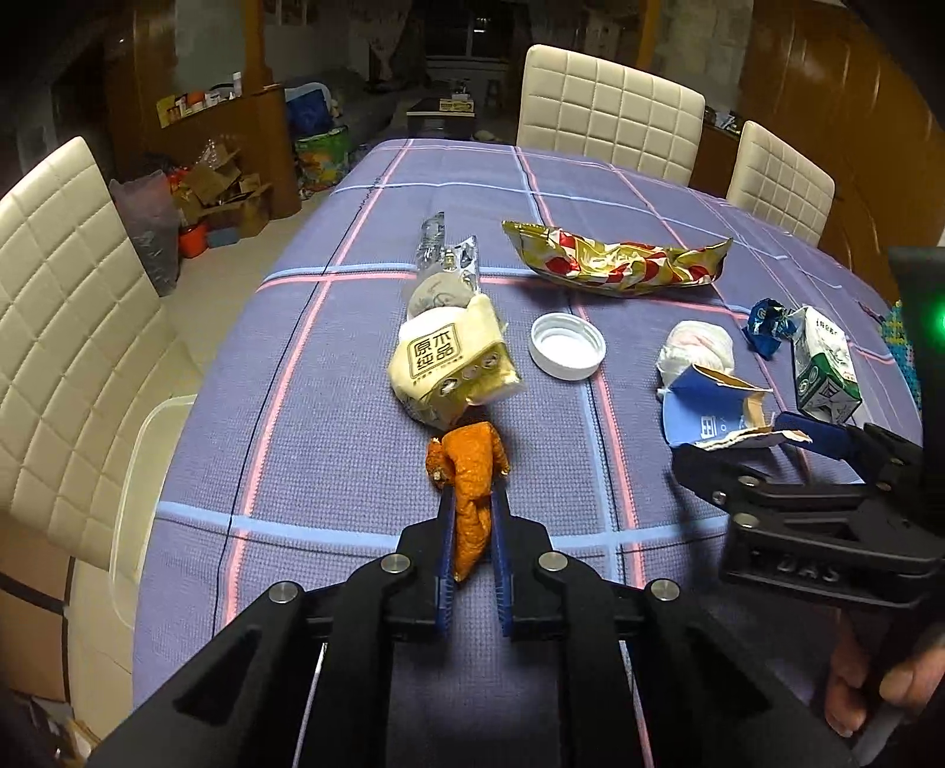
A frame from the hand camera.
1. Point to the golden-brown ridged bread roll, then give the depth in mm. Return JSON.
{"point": null, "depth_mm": null}
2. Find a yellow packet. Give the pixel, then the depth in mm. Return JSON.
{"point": [452, 366], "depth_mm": 136}
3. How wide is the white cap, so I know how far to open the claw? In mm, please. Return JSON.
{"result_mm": 40}
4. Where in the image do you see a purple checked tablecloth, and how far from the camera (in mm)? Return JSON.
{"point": [331, 414], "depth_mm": 156}
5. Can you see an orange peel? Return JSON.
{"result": true}
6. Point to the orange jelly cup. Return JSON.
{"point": null}
